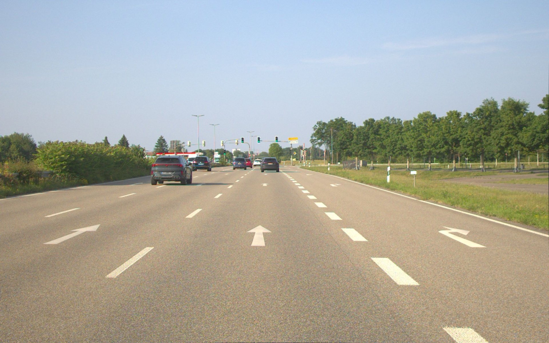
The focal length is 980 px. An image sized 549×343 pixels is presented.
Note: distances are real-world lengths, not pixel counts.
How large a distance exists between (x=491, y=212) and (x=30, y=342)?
19.4m

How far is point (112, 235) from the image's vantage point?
18568 millimetres

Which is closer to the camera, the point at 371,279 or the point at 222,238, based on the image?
the point at 371,279

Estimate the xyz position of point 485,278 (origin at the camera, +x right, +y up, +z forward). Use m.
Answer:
(2.70, -1.39, 12.41)

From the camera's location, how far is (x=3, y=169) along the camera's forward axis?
1559 inches

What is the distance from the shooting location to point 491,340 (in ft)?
27.3

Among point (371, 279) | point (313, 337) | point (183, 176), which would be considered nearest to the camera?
point (313, 337)

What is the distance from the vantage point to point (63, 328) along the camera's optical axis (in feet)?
28.5

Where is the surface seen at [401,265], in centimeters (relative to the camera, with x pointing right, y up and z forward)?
(183, -138, 1391)

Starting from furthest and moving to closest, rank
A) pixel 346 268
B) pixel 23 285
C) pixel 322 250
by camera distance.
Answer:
pixel 322 250 > pixel 346 268 > pixel 23 285

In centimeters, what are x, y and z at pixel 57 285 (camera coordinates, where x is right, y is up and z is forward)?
(-249, -135, 1133)

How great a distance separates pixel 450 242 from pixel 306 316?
8.71 m

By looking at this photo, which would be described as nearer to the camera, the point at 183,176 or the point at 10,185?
the point at 10,185

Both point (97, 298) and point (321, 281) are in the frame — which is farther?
point (321, 281)

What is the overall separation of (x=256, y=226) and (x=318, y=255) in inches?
231

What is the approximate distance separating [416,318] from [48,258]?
22.9 feet

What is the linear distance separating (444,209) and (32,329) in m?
21.3

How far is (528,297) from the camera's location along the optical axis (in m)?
10.8

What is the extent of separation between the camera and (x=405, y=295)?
10.9 meters

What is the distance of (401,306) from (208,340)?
271 cm

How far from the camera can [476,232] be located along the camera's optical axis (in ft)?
65.2

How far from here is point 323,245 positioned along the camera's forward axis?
17.1 meters

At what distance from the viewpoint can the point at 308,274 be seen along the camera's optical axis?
1269 cm
